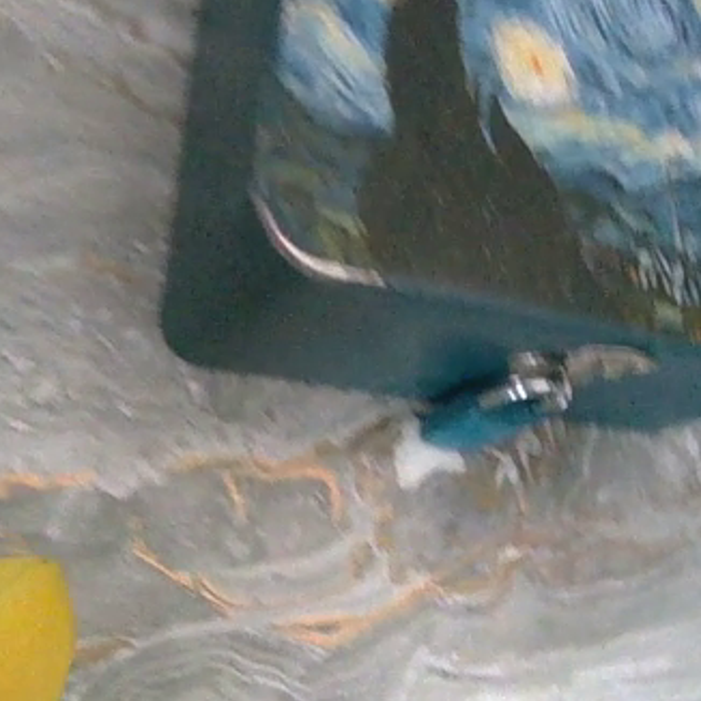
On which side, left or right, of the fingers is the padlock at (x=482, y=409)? right
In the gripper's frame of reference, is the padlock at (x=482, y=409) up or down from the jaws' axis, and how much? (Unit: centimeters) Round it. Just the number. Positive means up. -4
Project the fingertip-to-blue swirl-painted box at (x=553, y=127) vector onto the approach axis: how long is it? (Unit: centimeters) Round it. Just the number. 11
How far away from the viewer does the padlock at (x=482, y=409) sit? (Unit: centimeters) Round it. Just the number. 21
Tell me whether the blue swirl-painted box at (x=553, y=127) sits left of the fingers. nope
